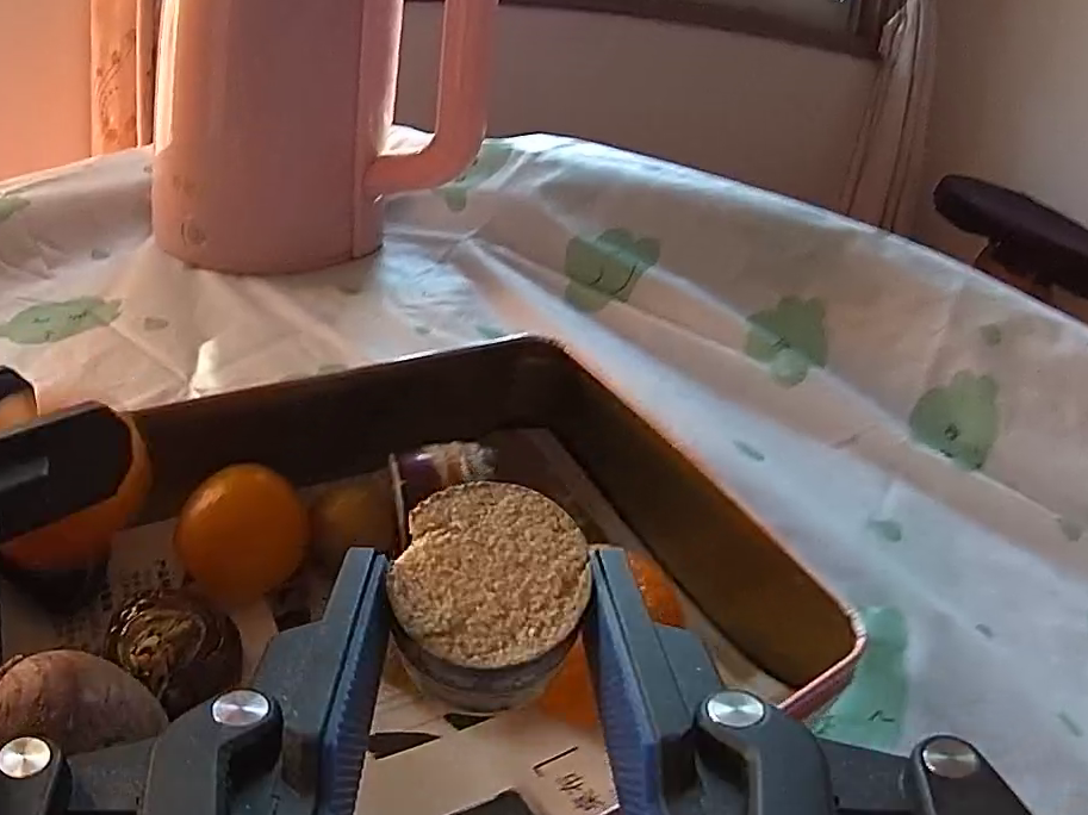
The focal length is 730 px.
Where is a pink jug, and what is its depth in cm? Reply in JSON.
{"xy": [281, 13], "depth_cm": 31.2}
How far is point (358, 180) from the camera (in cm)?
37.3
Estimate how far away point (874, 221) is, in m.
1.992
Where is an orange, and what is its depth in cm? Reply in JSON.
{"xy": [242, 535], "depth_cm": 18.2}
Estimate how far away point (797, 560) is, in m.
0.164
